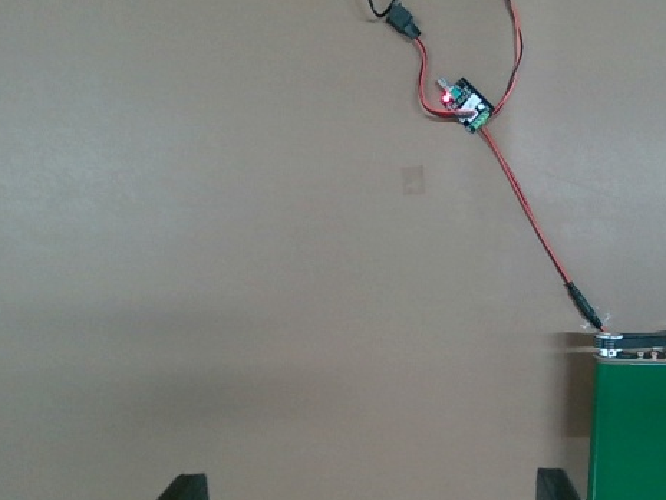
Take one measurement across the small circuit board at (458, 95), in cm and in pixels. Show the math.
Real size ≈ 6.4 cm
Edges: (442, 78), (484, 122)
Size in pixels = sqrt((484 - 442)^2 + (122 - 78)^2) = 61 px
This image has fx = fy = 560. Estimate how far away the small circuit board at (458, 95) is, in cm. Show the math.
Depth = focal length * real size / size in pixels = 560 * 6.4 / 61 = 58.8 cm
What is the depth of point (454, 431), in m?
0.613
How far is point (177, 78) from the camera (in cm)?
57.3
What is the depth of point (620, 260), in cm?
60.5
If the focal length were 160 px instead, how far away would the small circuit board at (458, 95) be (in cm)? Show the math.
Depth = focal length * real size / size in pixels = 160 * 6.4 / 61 = 16.8 cm
